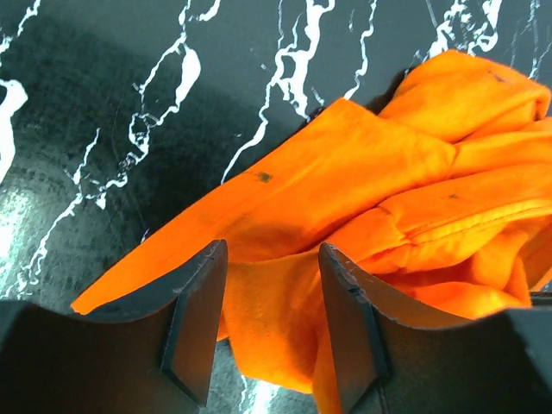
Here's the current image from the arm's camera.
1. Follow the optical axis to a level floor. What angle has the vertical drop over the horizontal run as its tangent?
Roughly 66 degrees.
